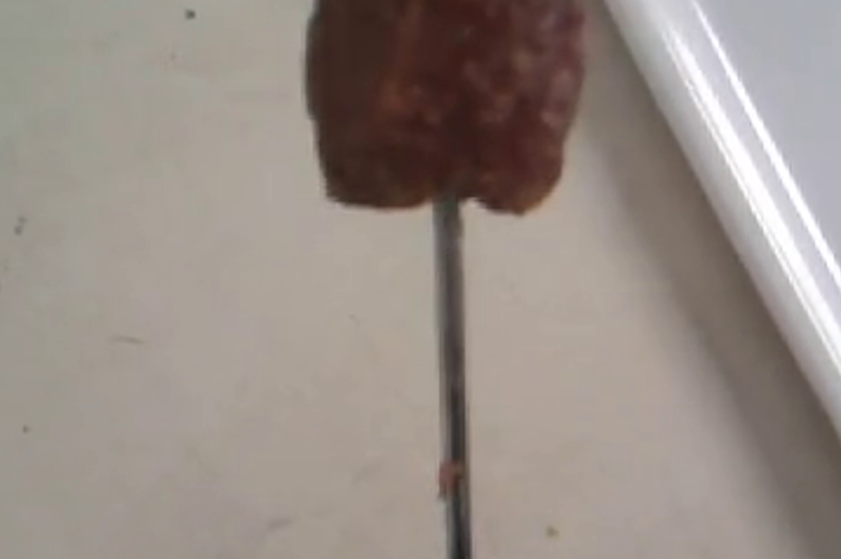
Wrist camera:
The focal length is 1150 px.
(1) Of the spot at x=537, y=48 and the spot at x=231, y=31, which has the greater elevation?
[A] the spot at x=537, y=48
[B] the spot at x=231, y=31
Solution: [A]
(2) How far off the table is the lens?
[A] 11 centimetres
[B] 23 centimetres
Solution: [B]
